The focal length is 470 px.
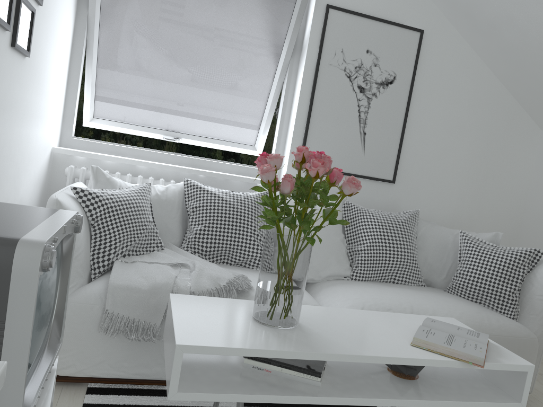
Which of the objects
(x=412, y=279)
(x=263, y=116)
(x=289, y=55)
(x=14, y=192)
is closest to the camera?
(x=14, y=192)

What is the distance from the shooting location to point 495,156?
3513 mm

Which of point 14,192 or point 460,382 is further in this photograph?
point 14,192

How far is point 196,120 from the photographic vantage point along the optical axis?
134 inches

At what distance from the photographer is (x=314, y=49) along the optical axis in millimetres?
3073

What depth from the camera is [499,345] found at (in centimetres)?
174

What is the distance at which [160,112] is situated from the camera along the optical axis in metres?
3.32

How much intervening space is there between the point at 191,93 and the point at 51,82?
1015mm

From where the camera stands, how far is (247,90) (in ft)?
10.9

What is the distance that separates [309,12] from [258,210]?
1.42m

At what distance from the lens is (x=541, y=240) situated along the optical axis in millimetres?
3451

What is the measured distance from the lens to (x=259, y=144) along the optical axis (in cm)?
355

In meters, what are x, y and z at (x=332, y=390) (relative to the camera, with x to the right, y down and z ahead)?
(0.19, 0.58, 1.46)

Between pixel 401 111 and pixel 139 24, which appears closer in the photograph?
pixel 139 24

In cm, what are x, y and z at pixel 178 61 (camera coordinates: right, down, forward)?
(-62, -94, 312)

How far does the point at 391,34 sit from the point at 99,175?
83.7 inches

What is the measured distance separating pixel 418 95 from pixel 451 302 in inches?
59.4

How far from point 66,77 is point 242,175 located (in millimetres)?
1233

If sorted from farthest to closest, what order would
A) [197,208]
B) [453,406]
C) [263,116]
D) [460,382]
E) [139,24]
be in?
[263,116] > [139,24] > [197,208] > [460,382] > [453,406]

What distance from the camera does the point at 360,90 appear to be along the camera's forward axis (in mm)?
3179

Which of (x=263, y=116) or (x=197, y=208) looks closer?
(x=197, y=208)

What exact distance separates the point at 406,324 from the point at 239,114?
82.0 inches

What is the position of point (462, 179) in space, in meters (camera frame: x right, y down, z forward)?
(1.41, -0.17, 3.47)
